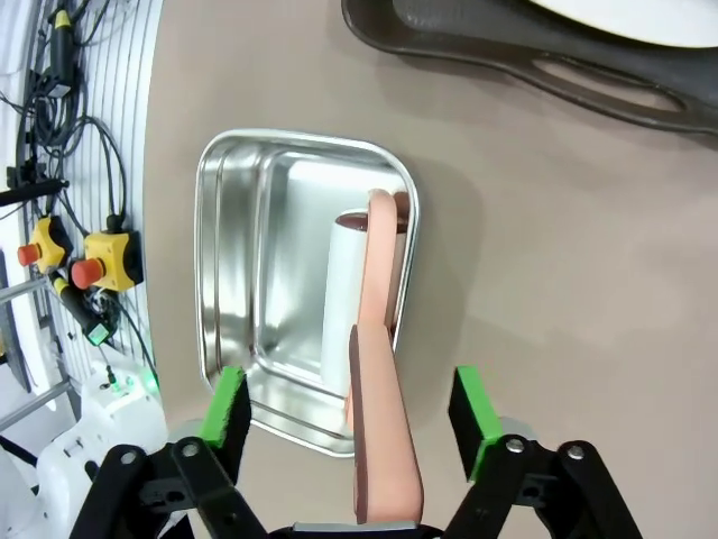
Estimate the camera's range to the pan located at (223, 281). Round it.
Seen from the camera, the pan located at (223, 281) lies at a depth of 0.26m.
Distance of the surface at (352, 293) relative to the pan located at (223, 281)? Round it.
Going straight from the pan located at (223, 281) to the surface at (352, 293) covers 0.10m.
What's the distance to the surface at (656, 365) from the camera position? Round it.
The estimated depth of the surface at (656, 365) from the camera is 0.20m.
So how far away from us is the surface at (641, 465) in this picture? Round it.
The range from the camera to the surface at (641, 465) is 0.22m.
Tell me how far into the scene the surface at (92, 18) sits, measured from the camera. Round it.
From the lens, the surface at (92, 18) is about 0.46m away.
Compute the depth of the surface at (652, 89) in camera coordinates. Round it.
Along the camera's viewing axis, the surface at (652, 89) is 0.16m out.
